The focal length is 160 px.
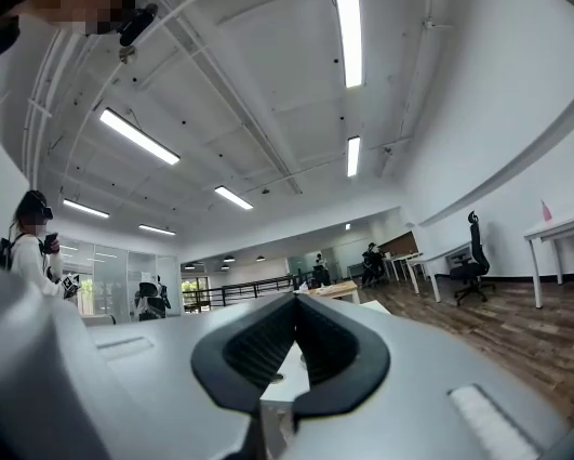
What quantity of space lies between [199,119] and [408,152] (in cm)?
424.3

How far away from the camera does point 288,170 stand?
12.054 ft

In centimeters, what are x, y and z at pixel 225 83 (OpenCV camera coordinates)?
(-83.6, -183.8, 154.7)

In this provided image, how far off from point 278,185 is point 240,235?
2.08 m

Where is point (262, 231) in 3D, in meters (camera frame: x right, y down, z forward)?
(-0.775, 0.038, 5.036)

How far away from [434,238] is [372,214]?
1.68 metres

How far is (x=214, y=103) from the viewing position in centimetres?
191.8

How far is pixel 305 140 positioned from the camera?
113.05 inches

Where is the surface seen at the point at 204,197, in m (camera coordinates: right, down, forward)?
(-2.475, -0.933, 4.547)

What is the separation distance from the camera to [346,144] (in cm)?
302.4

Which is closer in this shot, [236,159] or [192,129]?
[192,129]

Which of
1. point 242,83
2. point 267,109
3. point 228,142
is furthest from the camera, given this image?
point 228,142

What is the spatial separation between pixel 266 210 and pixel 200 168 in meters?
2.36

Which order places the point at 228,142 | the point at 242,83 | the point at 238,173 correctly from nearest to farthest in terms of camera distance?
the point at 242,83 → the point at 228,142 → the point at 238,173

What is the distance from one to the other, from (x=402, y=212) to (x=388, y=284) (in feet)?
7.53

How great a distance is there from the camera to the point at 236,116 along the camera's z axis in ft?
6.81

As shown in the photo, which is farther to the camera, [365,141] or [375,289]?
[375,289]

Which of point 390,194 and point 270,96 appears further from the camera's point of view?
point 390,194

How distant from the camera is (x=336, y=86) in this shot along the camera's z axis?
5.766 ft

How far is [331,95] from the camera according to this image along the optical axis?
1.93 metres

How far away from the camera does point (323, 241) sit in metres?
5.74

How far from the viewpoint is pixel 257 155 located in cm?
321.5

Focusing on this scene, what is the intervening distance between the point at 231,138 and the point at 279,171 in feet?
4.44
